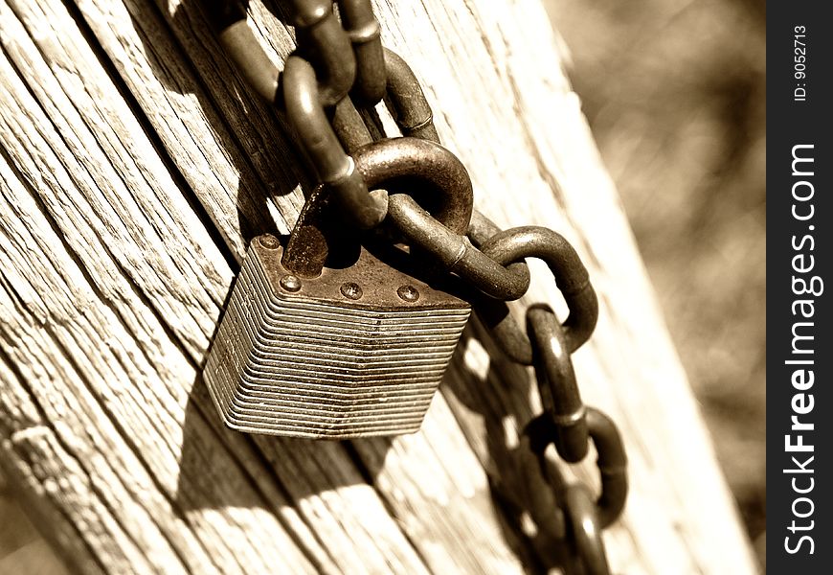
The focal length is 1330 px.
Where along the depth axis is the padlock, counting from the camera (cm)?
About 25.2cm from the camera.
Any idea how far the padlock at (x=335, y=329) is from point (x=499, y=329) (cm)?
Around 3.8cm.
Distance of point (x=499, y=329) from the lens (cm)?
That's 27.3cm.
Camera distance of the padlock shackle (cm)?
Somewhere near 24.5cm.
